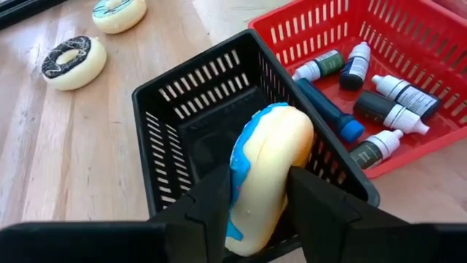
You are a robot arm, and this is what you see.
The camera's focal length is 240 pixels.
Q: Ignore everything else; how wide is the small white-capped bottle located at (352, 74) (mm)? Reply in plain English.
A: The width across the small white-capped bottle located at (352, 74) works out to 18 mm.
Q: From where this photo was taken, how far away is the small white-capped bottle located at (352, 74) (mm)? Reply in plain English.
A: Looking through the camera, the small white-capped bottle located at (352, 74) is about 193 mm away.
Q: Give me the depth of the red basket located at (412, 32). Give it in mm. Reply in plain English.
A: The distance from the camera to the red basket located at (412, 32) is 174 mm.
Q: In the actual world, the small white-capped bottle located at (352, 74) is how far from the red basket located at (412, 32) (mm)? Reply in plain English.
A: The small white-capped bottle located at (352, 74) and the red basket located at (412, 32) are 48 mm apart.
